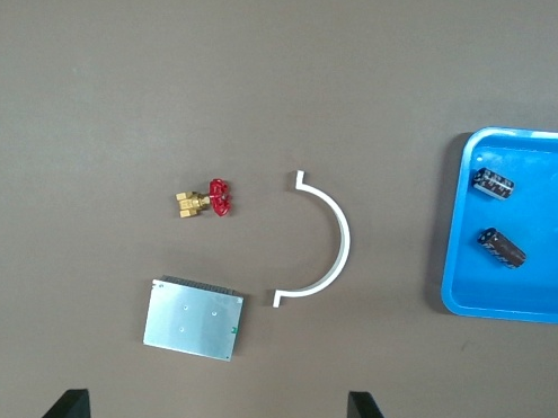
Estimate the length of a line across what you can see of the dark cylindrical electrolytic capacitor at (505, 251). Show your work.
Actual size: about 6.8 cm
Opposite edges: (483, 232), (520, 264)
Size in the image = sqrt((520 - 483)^2 + (264 - 232)^2) = 49 px
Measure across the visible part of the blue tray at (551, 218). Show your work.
Actual size: about 26.4 cm
Opposite edges: (521, 320), (536, 130)
Size in the image = sqrt((536 - 521)^2 + (320 - 130)^2) = 191 px
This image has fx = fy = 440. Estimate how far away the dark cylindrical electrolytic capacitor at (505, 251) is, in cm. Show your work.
Depth = focal length * actual size / size in the image = 440 * 6.8 / 49 = 61.1 cm
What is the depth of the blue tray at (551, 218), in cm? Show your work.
Depth = focal length * actual size / size in the image = 440 * 26.4 / 191 = 60.8 cm
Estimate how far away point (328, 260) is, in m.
0.644
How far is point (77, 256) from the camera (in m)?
0.652
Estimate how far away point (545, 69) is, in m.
0.595
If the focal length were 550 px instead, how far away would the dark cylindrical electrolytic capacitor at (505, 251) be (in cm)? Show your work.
Depth = focal length * actual size / size in the image = 550 * 6.8 / 49 = 76.3 cm
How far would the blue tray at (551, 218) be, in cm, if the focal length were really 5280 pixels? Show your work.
Depth = focal length * actual size / size in the image = 5280 * 26.4 / 191 = 729.8 cm
